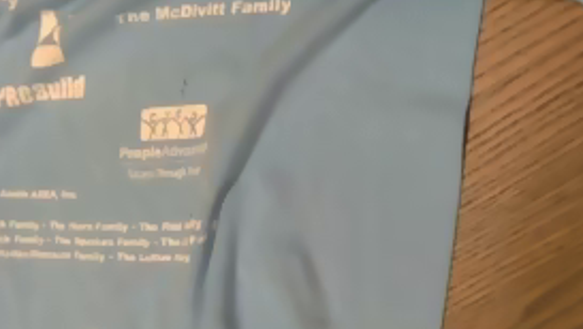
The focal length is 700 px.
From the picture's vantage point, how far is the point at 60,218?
1.338 ft

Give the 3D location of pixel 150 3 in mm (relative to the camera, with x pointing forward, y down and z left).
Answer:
(385, -88, 76)

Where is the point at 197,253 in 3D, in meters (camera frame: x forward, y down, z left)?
(0.374, 0.048, 0.050)

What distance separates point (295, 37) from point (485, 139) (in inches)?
4.26

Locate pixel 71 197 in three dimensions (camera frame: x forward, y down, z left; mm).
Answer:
(405, 20, 127)

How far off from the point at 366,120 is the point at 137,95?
13.2cm

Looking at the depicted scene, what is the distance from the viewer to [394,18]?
0.334m

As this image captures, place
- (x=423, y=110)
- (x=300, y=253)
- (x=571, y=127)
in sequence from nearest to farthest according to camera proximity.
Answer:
(x=571, y=127)
(x=423, y=110)
(x=300, y=253)

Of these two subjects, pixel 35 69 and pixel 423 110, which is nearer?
pixel 423 110

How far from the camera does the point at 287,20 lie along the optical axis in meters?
0.355

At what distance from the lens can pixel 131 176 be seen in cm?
39.0

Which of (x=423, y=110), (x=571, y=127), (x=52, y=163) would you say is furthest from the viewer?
(x=52, y=163)

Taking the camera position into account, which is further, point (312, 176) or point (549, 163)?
point (312, 176)

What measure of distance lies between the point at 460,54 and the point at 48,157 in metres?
0.243

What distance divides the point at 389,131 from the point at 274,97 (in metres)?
0.063

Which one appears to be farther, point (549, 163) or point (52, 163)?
point (52, 163)

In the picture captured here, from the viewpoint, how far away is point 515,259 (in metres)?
0.312

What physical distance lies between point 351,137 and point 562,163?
3.91 inches

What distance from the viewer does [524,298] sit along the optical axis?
31.0 centimetres

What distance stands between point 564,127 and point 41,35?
0.294 m

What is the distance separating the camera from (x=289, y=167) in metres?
0.354

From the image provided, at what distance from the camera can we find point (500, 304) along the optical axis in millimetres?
314

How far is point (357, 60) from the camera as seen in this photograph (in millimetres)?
341
